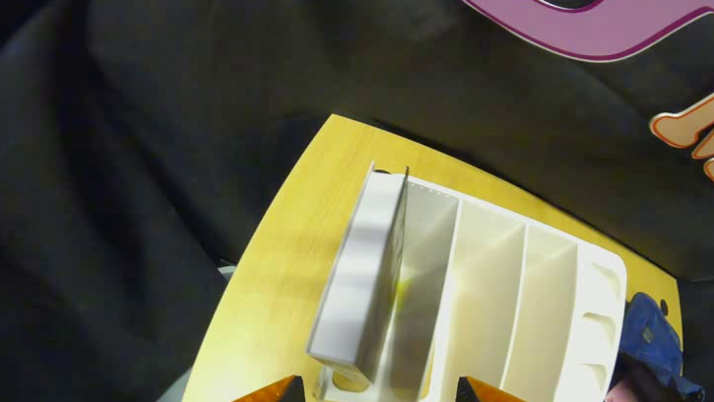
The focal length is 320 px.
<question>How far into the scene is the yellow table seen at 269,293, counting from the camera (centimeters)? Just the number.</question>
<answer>36.7</answer>
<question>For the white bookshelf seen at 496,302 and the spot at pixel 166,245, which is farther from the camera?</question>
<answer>spot at pixel 166,245</answer>
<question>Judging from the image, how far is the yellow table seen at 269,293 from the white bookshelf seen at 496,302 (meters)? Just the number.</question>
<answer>0.272</answer>
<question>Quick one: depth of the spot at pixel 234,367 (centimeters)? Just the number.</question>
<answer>30.5</answer>
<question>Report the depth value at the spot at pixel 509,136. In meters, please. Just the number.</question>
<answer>0.433</answer>
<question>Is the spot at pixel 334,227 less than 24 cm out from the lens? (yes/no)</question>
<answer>no</answer>
